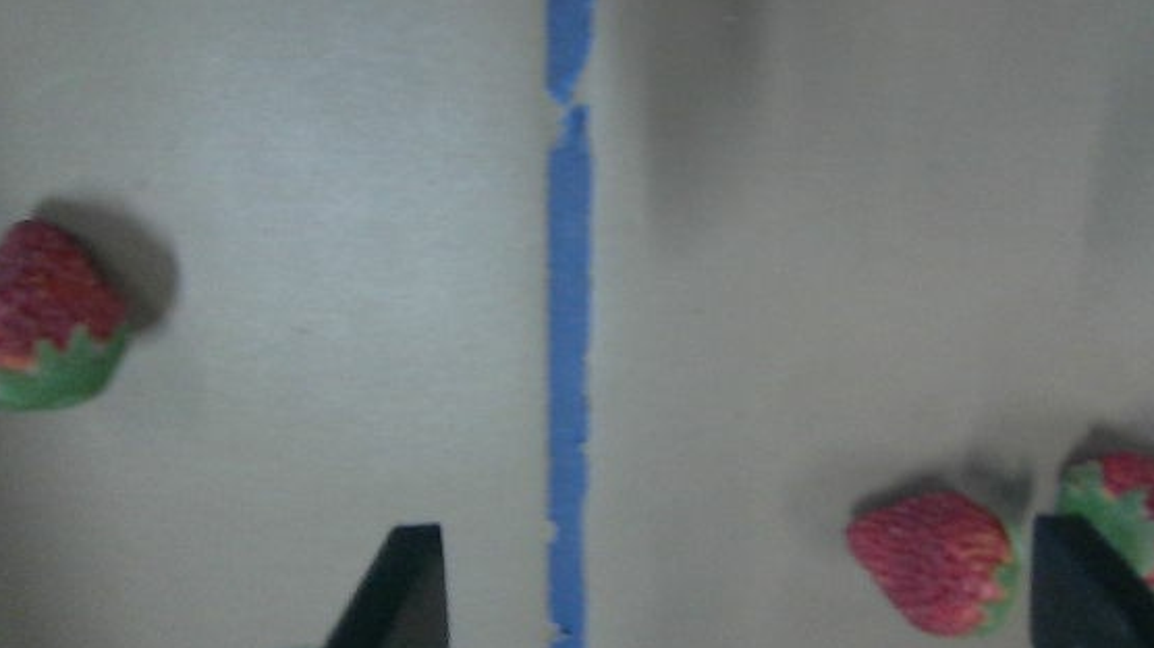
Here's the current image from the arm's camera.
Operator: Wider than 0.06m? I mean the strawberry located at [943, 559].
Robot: No
